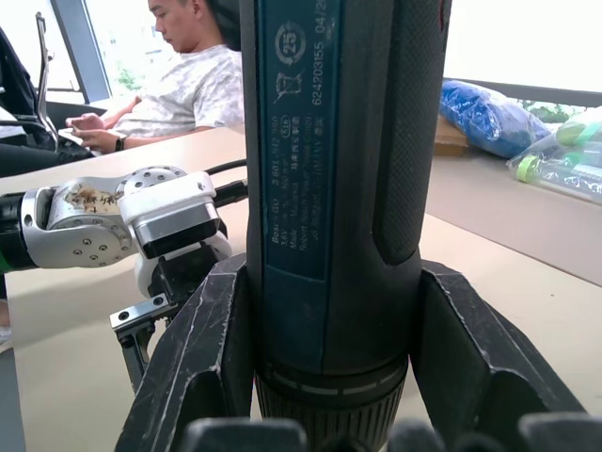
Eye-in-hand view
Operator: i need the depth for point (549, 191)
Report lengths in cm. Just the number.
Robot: 47.6
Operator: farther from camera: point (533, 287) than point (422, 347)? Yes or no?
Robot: yes
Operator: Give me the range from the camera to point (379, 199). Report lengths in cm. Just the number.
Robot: 6.2
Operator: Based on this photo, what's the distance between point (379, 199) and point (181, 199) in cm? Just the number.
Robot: 14.6
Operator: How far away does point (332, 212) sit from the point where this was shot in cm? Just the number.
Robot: 6.3
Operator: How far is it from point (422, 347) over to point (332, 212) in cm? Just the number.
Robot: 4.0
